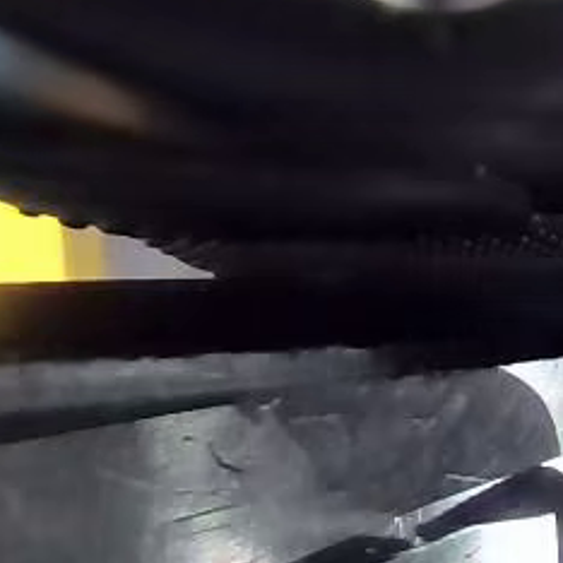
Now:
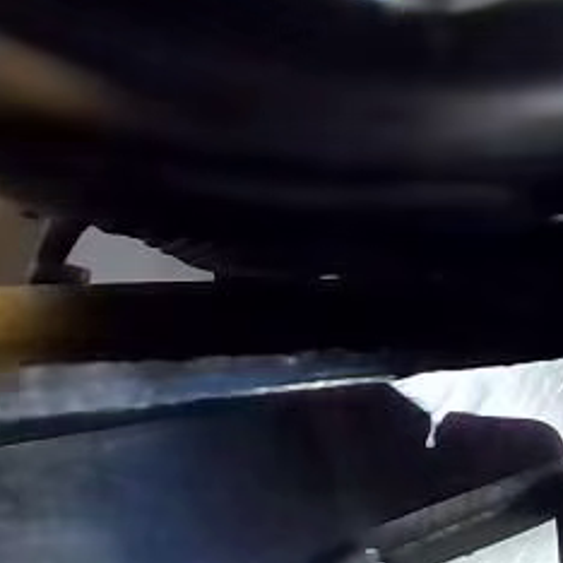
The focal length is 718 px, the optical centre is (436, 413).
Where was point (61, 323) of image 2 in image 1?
on the gripper
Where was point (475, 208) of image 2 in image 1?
on the gripper
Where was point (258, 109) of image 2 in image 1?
on the gripper
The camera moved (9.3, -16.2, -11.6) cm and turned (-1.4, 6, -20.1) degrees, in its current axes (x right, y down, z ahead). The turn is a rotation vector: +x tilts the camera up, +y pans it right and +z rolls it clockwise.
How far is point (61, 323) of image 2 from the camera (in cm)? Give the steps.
Same point in image 1: it moves with the camera, so can't triangulate
Depth by eye ≈ 6.3 cm
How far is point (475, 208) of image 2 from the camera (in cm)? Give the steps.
Same point in image 1: it moves with the camera, so can't triangulate
Depth by eye ≈ 5.9 cm
